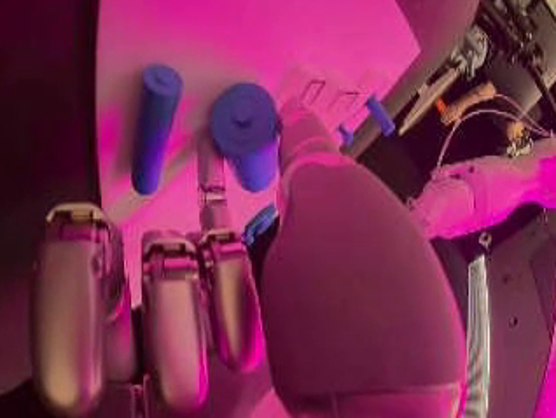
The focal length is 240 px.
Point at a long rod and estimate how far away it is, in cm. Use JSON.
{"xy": [156, 126], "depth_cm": 7.9}
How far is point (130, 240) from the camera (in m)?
0.162
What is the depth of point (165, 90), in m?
0.072
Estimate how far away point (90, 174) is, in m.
0.098
